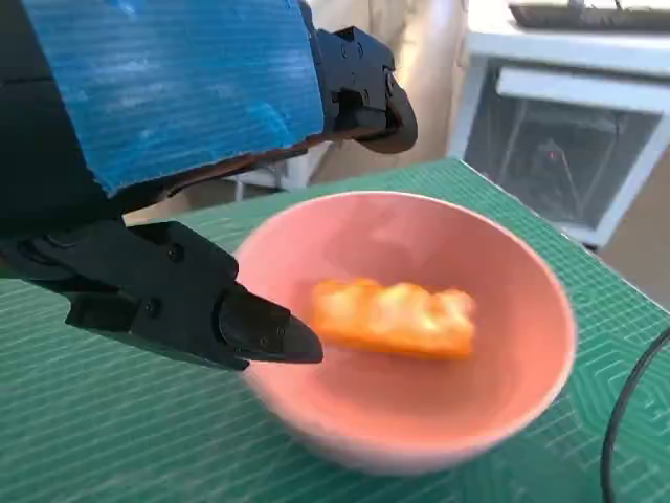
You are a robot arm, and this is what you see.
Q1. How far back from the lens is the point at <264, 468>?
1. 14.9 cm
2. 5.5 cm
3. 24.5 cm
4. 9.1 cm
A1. 3. 24.5 cm

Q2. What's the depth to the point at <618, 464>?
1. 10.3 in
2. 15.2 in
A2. 1. 10.3 in

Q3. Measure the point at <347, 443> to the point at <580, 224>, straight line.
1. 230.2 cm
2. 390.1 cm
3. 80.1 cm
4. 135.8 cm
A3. 4. 135.8 cm

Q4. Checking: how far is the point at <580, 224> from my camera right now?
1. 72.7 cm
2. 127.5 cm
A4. 2. 127.5 cm

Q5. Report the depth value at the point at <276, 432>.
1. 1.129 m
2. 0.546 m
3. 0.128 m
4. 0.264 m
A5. 4. 0.264 m

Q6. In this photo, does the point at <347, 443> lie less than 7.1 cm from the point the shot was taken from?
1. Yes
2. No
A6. 2. No

